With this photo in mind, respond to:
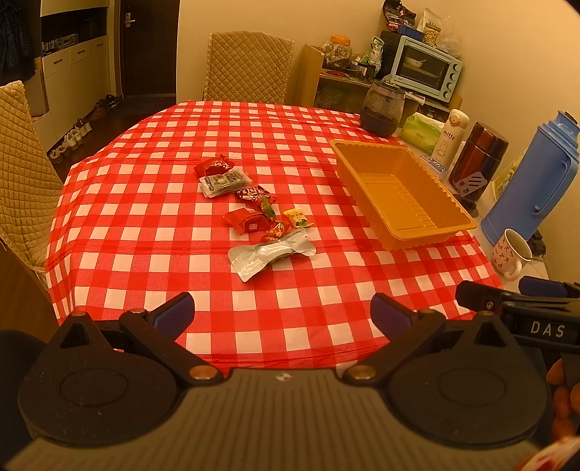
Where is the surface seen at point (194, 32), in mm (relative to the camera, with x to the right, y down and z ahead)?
(-492, -1091, 1153)

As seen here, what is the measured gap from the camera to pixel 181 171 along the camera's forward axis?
0.477m

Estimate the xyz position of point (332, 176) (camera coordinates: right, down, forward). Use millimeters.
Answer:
(101, -107, 538)

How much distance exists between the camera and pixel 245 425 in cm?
4.3

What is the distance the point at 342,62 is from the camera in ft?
3.931

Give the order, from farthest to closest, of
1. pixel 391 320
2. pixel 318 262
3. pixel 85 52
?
pixel 85 52
pixel 318 262
pixel 391 320

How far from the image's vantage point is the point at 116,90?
244.4 cm

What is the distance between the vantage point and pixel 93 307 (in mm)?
263

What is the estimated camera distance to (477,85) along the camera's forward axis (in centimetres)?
103.8

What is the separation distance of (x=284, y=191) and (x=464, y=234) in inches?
15.36

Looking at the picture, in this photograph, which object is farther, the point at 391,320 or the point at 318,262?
the point at 318,262

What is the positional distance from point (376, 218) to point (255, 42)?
3.823 feet

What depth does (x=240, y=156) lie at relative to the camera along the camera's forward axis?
53.8 cm

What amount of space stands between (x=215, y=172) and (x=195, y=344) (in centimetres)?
30.1

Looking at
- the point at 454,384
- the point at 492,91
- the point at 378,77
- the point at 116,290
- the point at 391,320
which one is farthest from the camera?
the point at 378,77

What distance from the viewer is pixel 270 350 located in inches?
10.82

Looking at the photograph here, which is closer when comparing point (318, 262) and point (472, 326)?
point (472, 326)

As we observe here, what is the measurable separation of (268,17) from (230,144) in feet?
3.707

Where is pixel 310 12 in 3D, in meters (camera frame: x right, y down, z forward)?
(0.155, -1.204, 1.143)

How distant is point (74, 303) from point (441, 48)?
182.0 centimetres

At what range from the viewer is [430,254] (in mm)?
418

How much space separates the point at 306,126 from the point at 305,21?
1010 millimetres

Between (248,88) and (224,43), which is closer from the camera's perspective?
(224,43)
